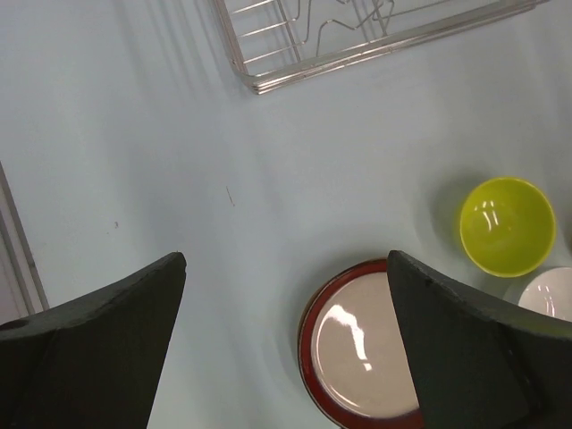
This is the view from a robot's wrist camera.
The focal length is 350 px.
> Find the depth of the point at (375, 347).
39.9 centimetres
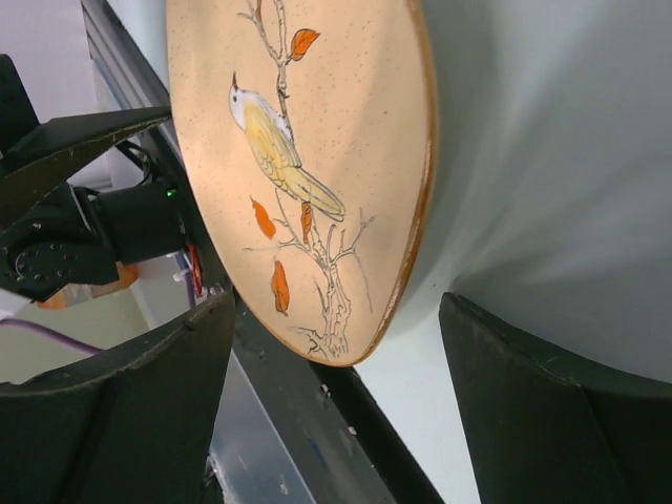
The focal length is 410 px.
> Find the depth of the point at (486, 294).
13.8 centimetres
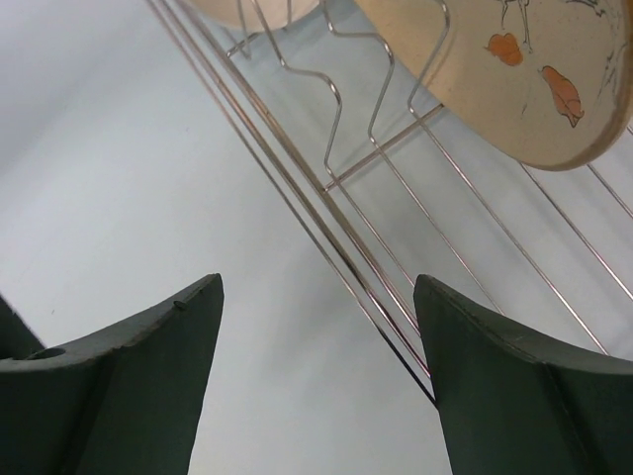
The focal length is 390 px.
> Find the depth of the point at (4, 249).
27.7 centimetres
